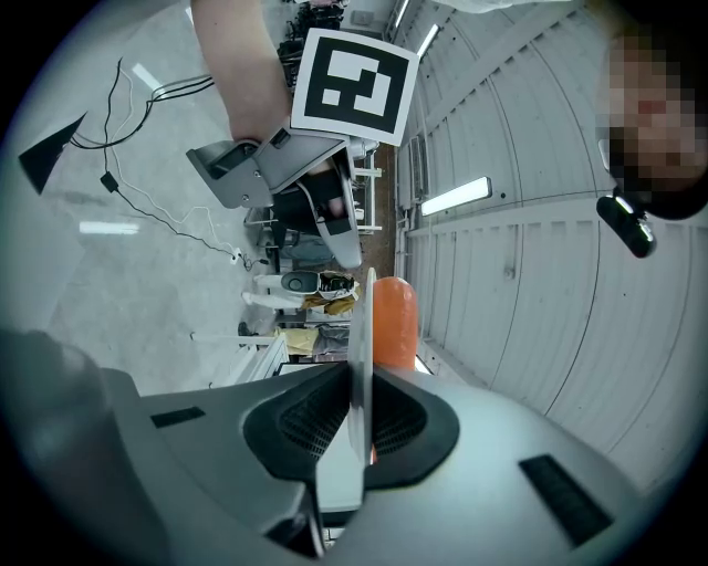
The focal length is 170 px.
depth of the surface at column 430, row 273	2.8 m.
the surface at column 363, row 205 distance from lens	3.1 m.
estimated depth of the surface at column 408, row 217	3.0 m.
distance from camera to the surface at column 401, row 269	3.3 m.
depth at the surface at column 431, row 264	2.8 m.
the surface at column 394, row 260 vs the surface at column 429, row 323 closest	The surface at column 429, row 323.
